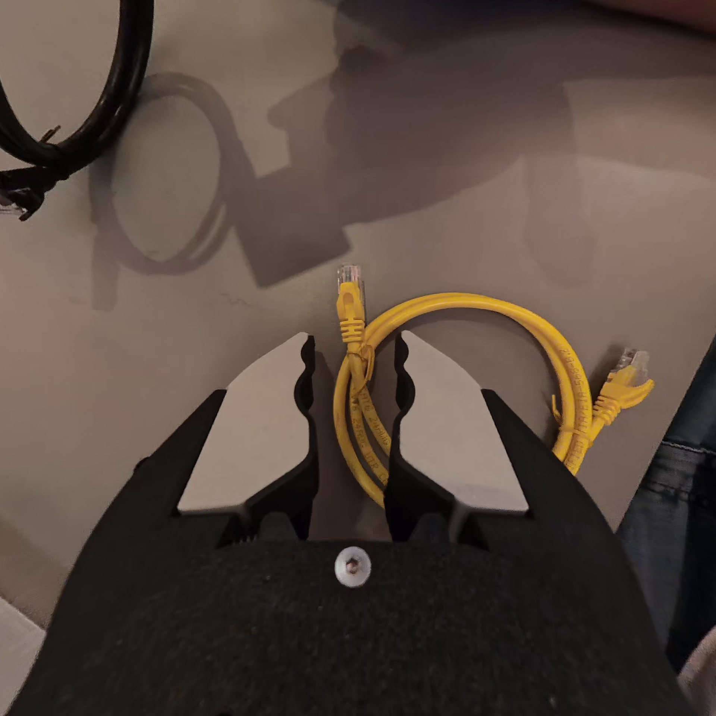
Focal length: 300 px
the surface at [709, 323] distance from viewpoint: 15.6 centimeters
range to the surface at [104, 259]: 16.0 centimeters
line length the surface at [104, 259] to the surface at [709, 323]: 32.0 centimeters
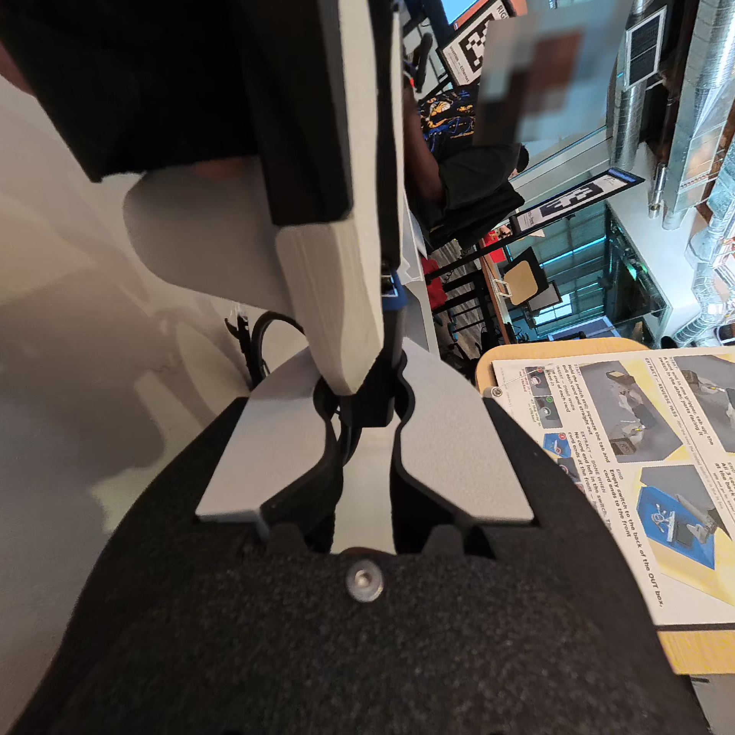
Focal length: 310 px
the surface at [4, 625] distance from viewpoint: 11.7 centimeters
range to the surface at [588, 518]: 6.2 centimeters
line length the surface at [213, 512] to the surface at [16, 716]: 14.8 centimeters
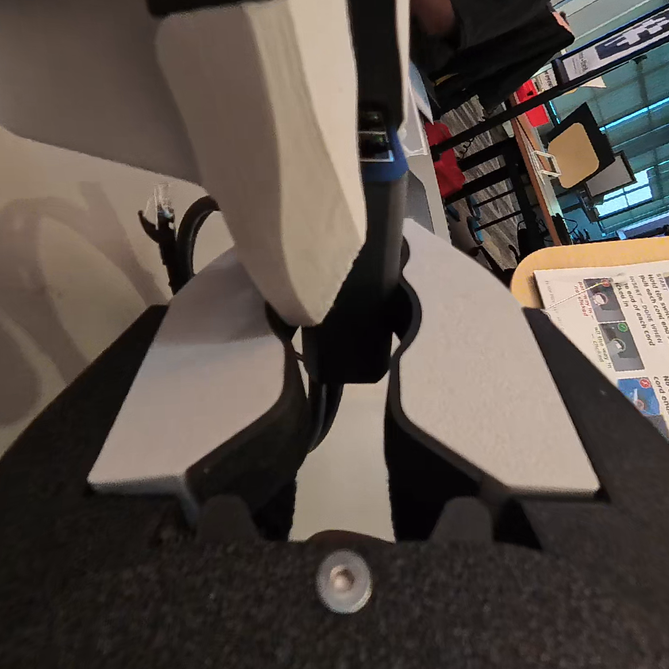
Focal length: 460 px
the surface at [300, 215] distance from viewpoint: 6.3 centimeters
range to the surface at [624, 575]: 5.8 centimeters
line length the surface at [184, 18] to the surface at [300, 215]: 2.7 centimeters
